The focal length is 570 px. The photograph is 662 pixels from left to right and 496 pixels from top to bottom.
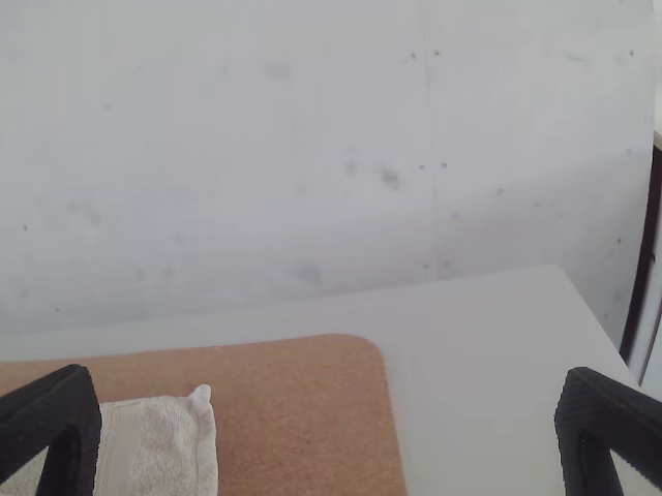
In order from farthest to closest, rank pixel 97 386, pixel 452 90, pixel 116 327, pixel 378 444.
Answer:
pixel 452 90
pixel 116 327
pixel 97 386
pixel 378 444

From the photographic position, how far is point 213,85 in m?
0.688

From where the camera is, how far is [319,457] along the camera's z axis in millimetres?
341

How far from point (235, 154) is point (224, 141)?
24mm

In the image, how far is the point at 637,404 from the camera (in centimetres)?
7.2

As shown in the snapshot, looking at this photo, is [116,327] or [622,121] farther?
[622,121]

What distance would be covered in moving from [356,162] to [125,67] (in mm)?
342

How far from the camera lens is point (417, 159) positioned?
77.0cm

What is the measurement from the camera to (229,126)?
0.720 m

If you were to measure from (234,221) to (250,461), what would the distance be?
49.4 cm

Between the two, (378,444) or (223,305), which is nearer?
(378,444)

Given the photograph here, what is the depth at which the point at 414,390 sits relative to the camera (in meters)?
0.403

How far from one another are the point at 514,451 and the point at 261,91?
543mm

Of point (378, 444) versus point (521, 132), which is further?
point (521, 132)

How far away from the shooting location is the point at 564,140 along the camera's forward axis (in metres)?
0.772

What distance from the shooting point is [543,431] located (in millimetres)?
345

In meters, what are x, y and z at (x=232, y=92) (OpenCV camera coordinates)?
(-0.137, -0.217, 0.696)

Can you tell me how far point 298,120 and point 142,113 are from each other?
0.692 feet

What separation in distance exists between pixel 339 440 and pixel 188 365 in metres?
0.158

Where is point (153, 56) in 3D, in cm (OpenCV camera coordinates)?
(-23.9, -26.4, 65.6)

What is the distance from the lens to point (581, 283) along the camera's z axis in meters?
0.918

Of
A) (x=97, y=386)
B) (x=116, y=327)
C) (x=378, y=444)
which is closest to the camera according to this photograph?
(x=378, y=444)

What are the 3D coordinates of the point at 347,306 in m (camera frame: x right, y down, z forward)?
(0.007, 0.041, 0.509)
